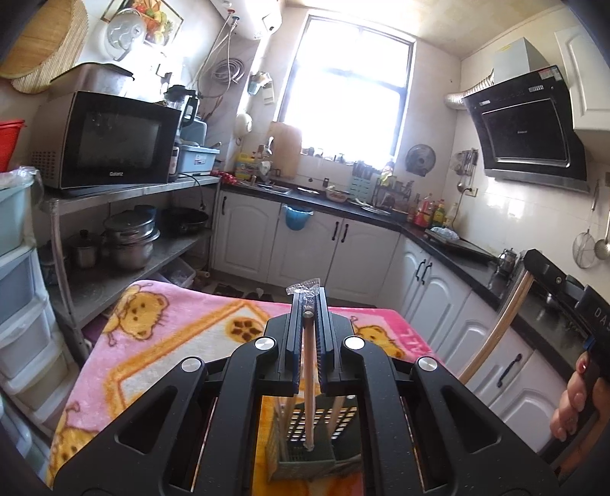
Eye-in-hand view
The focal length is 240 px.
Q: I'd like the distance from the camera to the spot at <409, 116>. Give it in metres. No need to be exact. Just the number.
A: 1.78
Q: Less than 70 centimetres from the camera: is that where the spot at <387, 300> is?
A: Nope.
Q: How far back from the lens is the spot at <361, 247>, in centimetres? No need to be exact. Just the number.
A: 155
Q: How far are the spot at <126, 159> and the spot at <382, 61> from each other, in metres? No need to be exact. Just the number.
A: 2.38
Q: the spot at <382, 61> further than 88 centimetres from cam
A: Yep.
